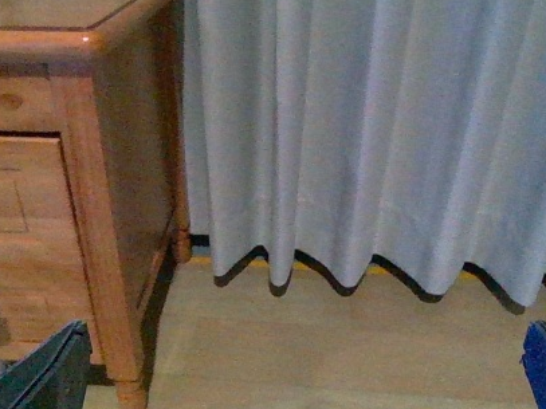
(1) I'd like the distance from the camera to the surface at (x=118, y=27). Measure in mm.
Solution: 483
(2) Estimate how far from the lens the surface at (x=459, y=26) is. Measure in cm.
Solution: 73.2
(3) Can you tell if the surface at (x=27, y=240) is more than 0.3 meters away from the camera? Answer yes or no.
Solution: yes
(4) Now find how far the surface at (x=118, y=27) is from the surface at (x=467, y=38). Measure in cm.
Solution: 47.7
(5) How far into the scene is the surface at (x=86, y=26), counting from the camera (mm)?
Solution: 446
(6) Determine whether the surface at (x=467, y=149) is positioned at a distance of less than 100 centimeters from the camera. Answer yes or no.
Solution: yes
